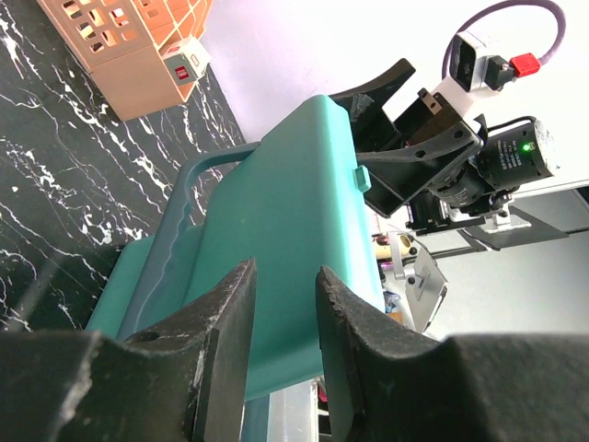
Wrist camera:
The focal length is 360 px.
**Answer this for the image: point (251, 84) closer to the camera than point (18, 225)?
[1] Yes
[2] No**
[2]

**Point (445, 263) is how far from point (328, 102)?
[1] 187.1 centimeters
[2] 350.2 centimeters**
[2]

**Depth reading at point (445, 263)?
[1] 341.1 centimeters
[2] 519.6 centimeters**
[1]

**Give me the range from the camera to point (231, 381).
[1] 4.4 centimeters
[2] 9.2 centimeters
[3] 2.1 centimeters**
[2]

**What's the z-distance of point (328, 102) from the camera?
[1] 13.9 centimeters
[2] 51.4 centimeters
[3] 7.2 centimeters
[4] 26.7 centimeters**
[4]

